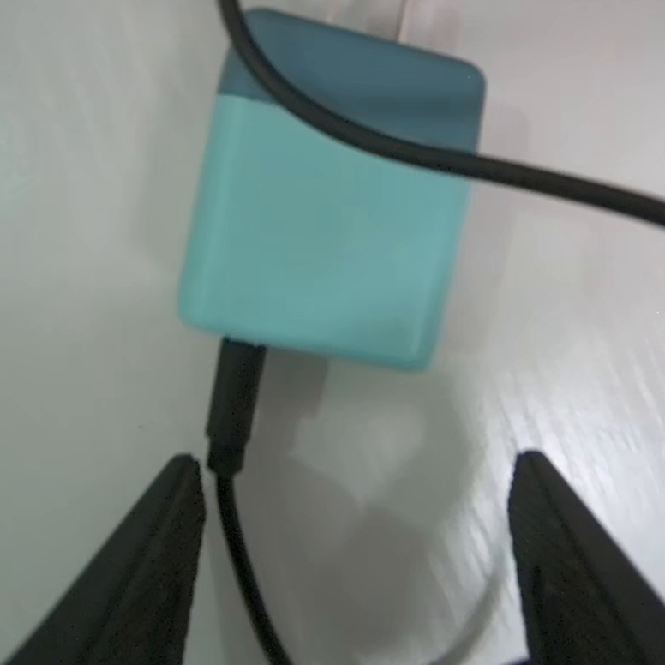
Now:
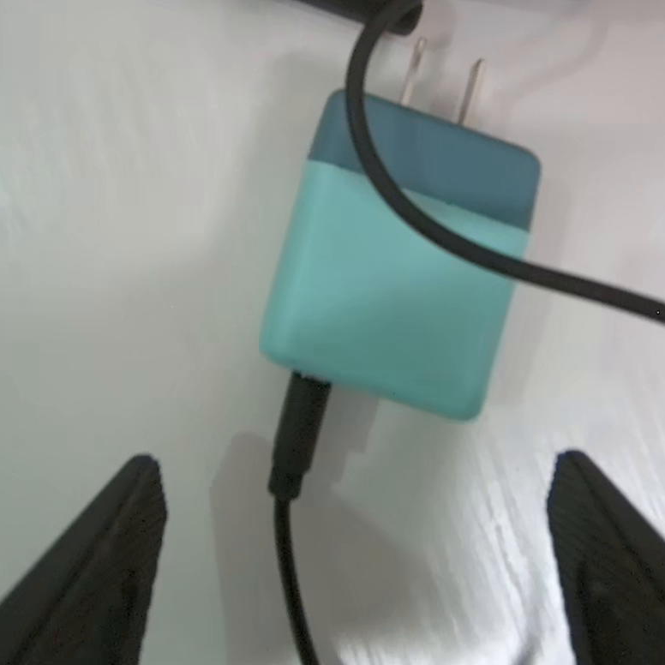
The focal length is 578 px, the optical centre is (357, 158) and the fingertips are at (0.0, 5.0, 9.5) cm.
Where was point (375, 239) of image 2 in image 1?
[297, 174]
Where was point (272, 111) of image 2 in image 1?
[192, 41]
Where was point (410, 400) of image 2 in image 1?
[352, 355]
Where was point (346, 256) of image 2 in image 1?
[266, 199]
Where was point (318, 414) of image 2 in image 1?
[254, 380]
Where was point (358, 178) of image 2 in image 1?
[270, 106]
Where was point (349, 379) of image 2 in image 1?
[282, 339]
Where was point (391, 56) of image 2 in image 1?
out of view
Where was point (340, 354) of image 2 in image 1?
[268, 311]
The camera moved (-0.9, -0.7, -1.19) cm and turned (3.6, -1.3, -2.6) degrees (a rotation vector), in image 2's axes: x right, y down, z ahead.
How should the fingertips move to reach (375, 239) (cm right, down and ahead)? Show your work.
In image 1: (297, 174)
Lens distortion: small
Without the rotation = (297, 174) rotated by (-3.6, 1.3, 2.6) degrees = (309, 208)
Shift in x = 309 - 375 = -66 px
Pixels from centre = 309 - 357 = -48 px
Depth = (focal length * move right - pixels from centre * move ahead) / shift = (578 * (-0.9) - (-48) * (-1.19)) / (-66) = (-520.2 - 57.12) / (-66) = -577.32 / (-66) = 8.7 cm
Right of the camera = (x - centre x) * depth / focal length = (375 - 357) * 8.7 / 578 = 0.3 cm
Down from the camera = (y - centre y) * depth / focal length = (239 - 158) * 8.7 / 578 = 1.2 cm
Offset = (right, down, depth) - fingertips = (0.3, 1.2, 8.7) - (0.0, 5.0, 9.5) = (0.3, -3.8, -0.8) cm
Would the fingertips close on that exact spot? no
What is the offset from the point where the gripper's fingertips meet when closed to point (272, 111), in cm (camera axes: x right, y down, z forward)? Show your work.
In image 1: (192, 41)
Lens distortion: small
Without the rotation = (192, 41) rotated by (-3.6, 1.3, 2.6) degrees = (212, 72)
Shift in x = 212 - 272 = -60 px
Pixels from centre = 212 - 357 = -145 px
Depth = (focal length * move right - pixels from centre * move ahead) / shift = (578 * (-0.9) - (-145) * (-1.19)) / (-60) = (-520.2 - 172.55) / (-60) = -692.75 / (-60) = 11.5 cm
Right of the camera = (x - centre x) * depth / focal length = (272 - 357) * 11.5 / 578 = -1.7 cm
Down from the camera = (y - centre y) * depth / focal length = (111 - 158) * 11.5 / 578 = -0.9 cm
Offset = (right, down, depth) - fingertips = (-1.7, -0.9, 11.5) - (0.0, 5.0, 9.5) = (-1.7, -5.9, 2.0) cm
Would the fingertips close on that exact spot? no
